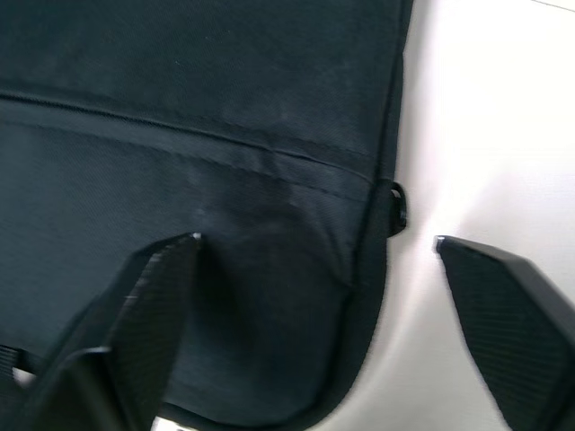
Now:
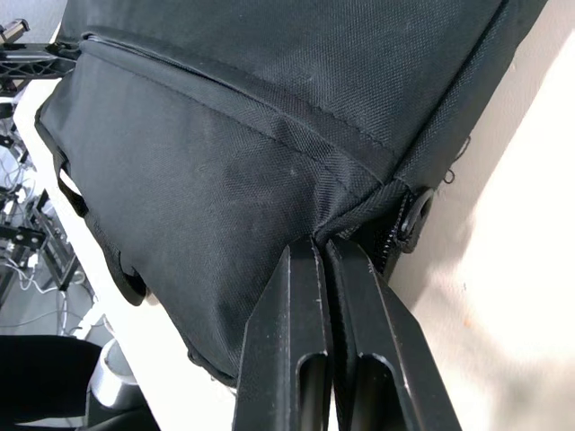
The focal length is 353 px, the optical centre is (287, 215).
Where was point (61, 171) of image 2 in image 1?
out of view
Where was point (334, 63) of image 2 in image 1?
moved
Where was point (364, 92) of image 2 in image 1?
moved
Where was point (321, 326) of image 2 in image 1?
on the gripper
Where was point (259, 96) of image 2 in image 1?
moved
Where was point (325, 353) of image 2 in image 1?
on the gripper
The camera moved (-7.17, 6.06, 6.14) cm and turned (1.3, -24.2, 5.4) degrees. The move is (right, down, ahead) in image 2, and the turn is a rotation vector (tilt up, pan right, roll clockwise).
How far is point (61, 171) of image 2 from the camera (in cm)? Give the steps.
Match in image 1: out of view, so can't triangulate
Depth by eye: about 25.5 cm
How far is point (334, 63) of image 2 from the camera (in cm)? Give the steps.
Match in image 1: it moved, so can't triangulate
Depth by eye: about 10.0 cm
